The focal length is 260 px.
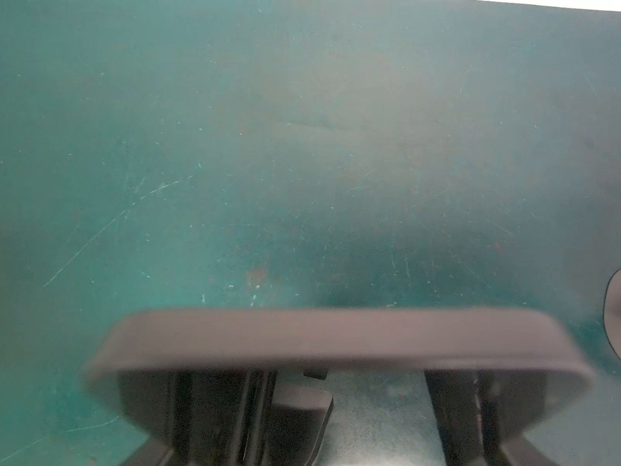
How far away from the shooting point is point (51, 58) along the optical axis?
0.976 ft

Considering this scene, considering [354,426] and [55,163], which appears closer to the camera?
[354,426]

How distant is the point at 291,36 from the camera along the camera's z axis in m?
0.27

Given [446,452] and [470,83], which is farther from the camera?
[470,83]

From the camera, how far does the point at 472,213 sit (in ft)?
0.69

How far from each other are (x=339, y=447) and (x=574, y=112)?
337mm

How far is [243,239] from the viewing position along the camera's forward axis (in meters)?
0.23

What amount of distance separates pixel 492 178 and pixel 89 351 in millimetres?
354

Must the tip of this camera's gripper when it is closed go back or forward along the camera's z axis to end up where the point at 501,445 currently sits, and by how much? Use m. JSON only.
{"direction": "back", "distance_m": 0.042}

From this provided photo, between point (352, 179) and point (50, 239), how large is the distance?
26.6cm

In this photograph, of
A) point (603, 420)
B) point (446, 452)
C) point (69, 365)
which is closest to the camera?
point (446, 452)

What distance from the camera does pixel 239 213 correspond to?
23.4 centimetres

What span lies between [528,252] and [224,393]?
242 mm

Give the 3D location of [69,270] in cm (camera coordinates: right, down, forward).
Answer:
(-20.0, 2.9, 23.8)

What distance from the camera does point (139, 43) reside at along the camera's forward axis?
0.957 feet

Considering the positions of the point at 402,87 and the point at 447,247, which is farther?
the point at 402,87

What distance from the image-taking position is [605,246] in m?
0.19

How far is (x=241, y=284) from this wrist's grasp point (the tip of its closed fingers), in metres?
0.14

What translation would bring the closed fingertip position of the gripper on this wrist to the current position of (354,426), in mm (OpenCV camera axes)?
(24, 80, 91)

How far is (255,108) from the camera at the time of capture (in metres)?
0.26

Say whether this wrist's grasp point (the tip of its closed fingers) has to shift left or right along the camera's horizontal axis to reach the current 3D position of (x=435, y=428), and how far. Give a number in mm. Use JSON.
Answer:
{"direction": "right", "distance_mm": 29}

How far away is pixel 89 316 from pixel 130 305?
0.03 metres

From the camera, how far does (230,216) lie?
0.23 meters

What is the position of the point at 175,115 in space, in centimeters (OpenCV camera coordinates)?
(-13.1, -10.8, 26.5)

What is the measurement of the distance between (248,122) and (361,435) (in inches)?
10.29

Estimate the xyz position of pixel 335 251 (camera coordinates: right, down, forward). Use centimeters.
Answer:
(2.2, 1.4, 21.7)

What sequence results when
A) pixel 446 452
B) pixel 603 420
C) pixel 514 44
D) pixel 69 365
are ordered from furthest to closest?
1. pixel 514 44
2. pixel 69 365
3. pixel 603 420
4. pixel 446 452
